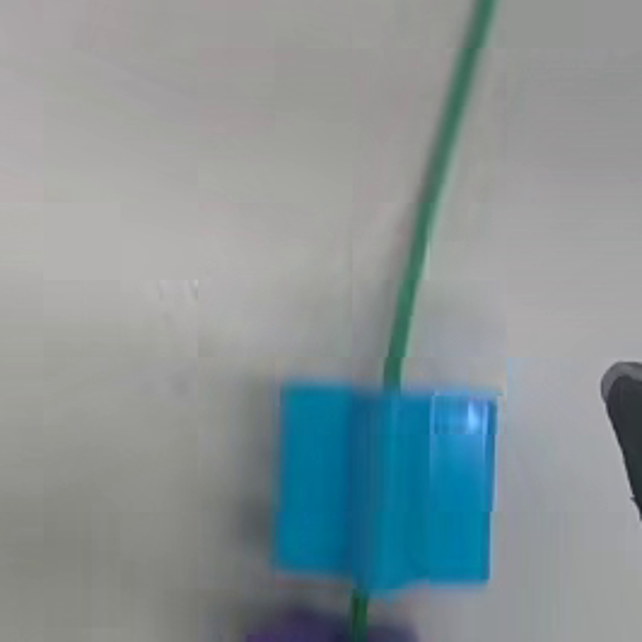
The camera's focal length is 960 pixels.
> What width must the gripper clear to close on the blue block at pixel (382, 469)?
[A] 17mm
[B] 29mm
[B] 29mm
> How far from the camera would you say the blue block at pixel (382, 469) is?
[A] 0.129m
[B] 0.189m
[A] 0.129m
